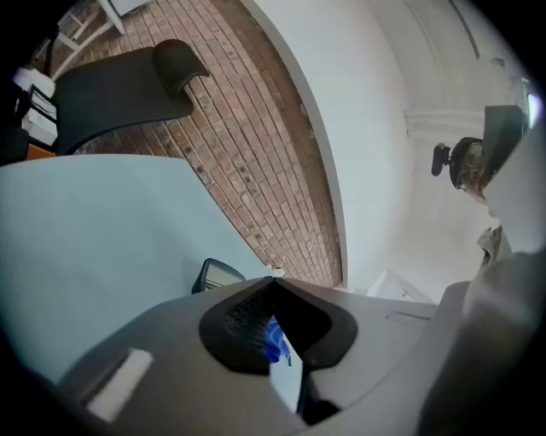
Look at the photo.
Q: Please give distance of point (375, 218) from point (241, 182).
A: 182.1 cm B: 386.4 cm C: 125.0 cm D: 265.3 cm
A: C
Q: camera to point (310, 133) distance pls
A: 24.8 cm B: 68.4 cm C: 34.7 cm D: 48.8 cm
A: B
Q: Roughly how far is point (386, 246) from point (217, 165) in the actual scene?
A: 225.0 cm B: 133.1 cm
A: A
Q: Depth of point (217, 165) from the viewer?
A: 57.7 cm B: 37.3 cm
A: A
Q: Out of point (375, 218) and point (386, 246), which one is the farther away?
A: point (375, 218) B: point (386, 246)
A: B
